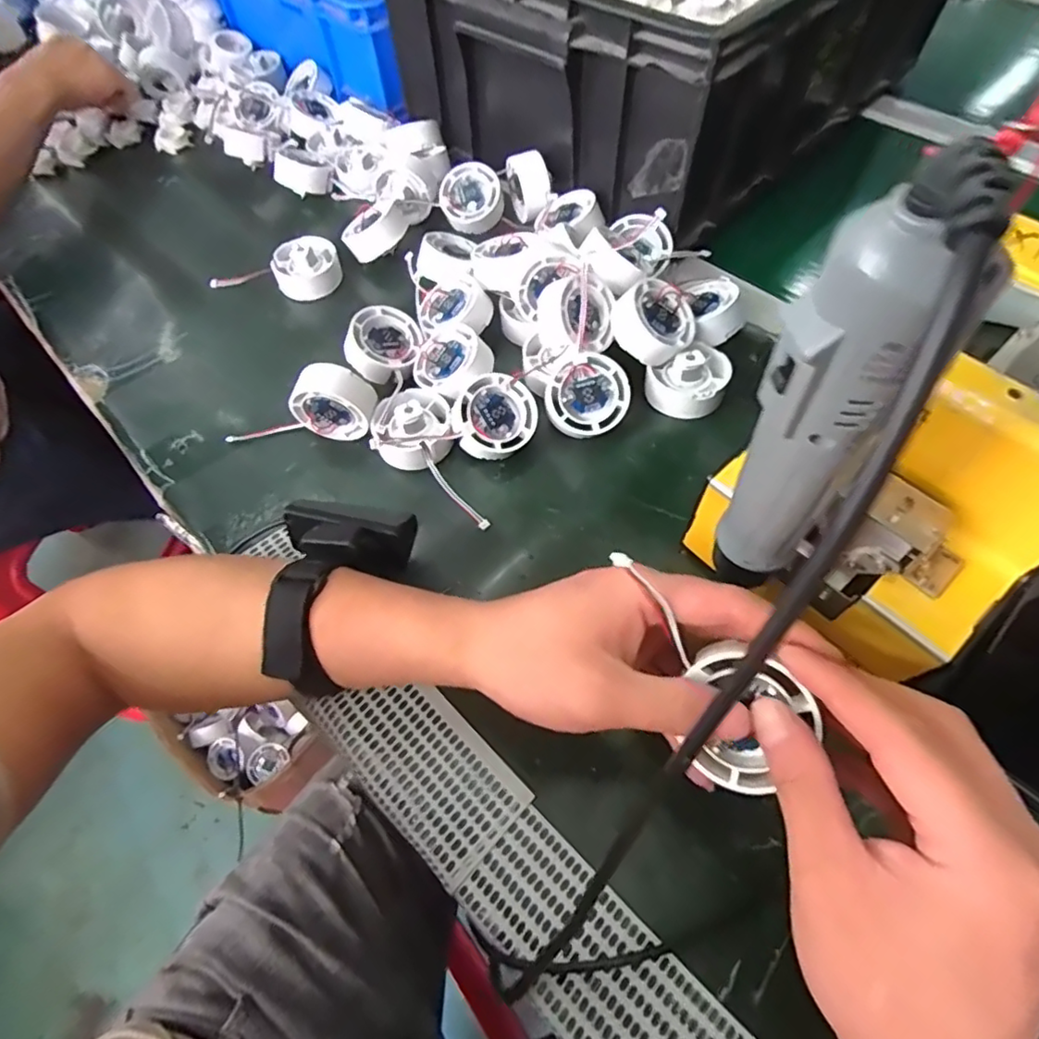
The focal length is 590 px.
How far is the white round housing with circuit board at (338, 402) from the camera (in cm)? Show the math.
Opposite edges: (288, 402), (378, 402)
Physical size ≈ 6.2 cm
Size in the image = 378 - 288 = 90 px
Depth = focal length · physical size / size in the image = 590 · 6.2 / 90 = 40.6 cm
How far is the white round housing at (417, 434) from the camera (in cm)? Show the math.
Opposite edges: (370, 431), (454, 431)
Physical size ≈ 5.9 cm
Size in the image = 454 - 370 = 84 px
Depth = focal length · physical size / size in the image = 590 · 5.9 / 84 = 41.4 cm
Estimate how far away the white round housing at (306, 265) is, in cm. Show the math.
Opposite edges: (270, 269), (342, 269)
Physical size ≈ 6.3 cm
Size in the image = 342 - 270 = 72 px
Depth = focal length · physical size / size in the image = 590 · 6.3 / 72 = 51.6 cm
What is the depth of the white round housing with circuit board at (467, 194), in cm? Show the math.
Opposite edges: (471, 161), (471, 236)
Physical size ≈ 6.9 cm
Size in the image = 236 - 161 = 75 px
Depth = focal length · physical size / size in the image = 590 · 6.9 / 75 = 54.3 cm
